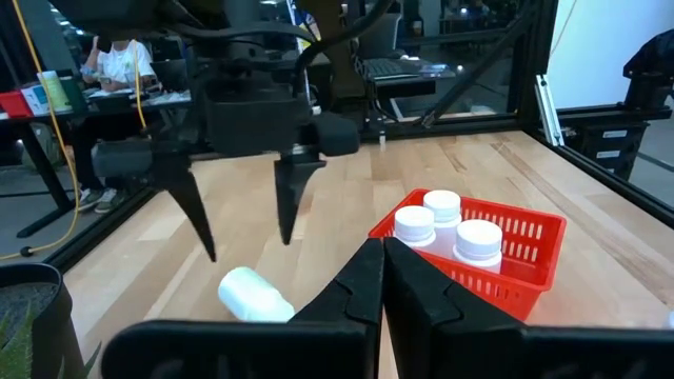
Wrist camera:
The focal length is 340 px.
distant one of the spot at (590, 205), the spot at (470, 130) - the spot at (470, 130)
proximity winner the spot at (216, 208) vs the spot at (116, 102) - the spot at (216, 208)
the spot at (180, 151) range from camera - 21.9 centimeters
distance between the spot at (116, 102) and the spot at (180, 151) - 224.4 centimeters
distance from camera to the spot at (462, 294) - 6.7 centimeters
the spot at (203, 281) depth (from camera) - 36.9 centimeters
spatial distance the spot at (462, 294) to the spot at (216, 208) - 50.8 centimeters
